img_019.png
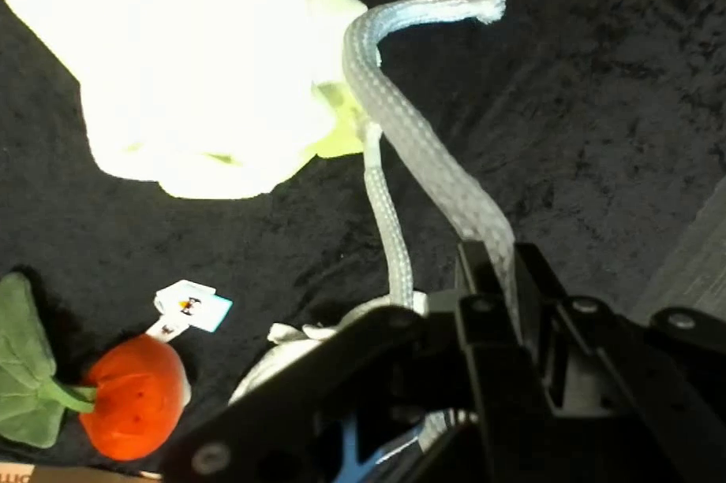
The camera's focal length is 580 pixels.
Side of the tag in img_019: left.
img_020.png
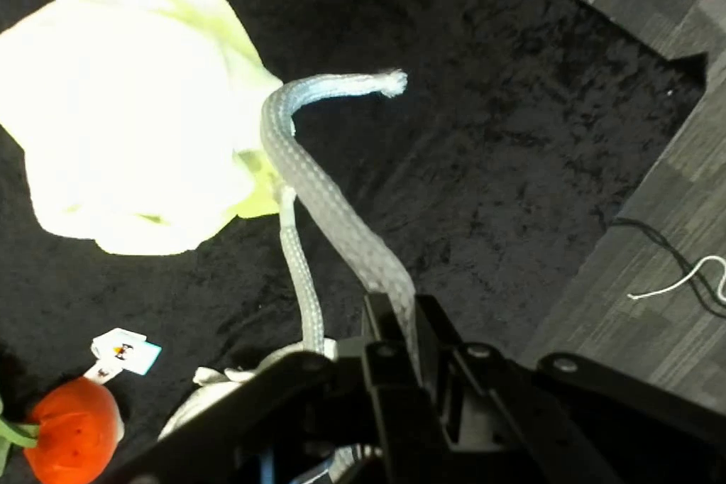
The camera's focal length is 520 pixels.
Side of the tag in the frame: left.
